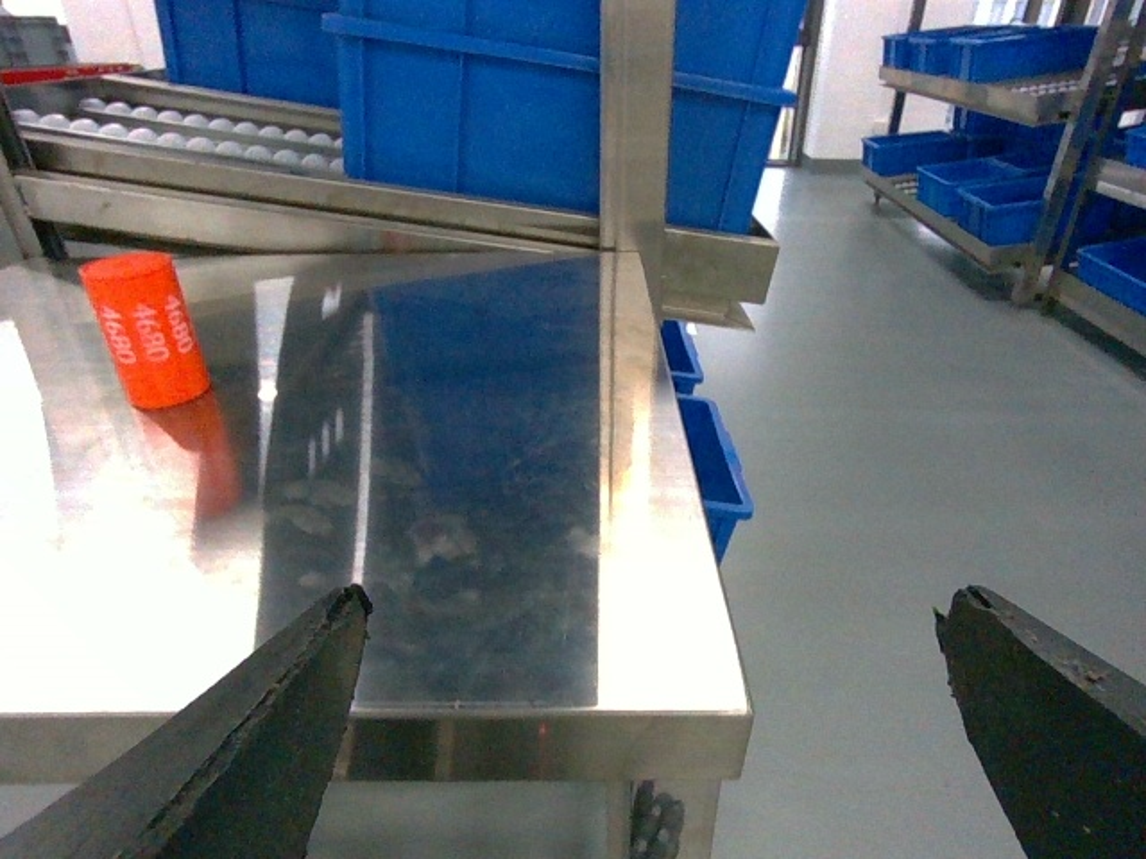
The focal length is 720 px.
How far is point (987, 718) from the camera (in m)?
0.091
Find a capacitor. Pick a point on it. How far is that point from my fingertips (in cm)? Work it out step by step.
Where the fingertips would meet: pixel (648, 607), depth ≈ 10.1 cm
Capacitor: pixel (149, 330), depth ≈ 40.9 cm
Forward = object depth - fingertip depth = 40.9 - 10.1 = 30.8 cm
Right of the fingertips ≈ -25.9 cm
Down from the fingertips ≈ -8.9 cm
Total distance = sqrt(forward^2 + right^2 + down^2) = sqrt(30.8^2 + (-25.9)^2 + (-8.9)^2) = 41.2 cm
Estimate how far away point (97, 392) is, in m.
0.450
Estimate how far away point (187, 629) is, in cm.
27.4
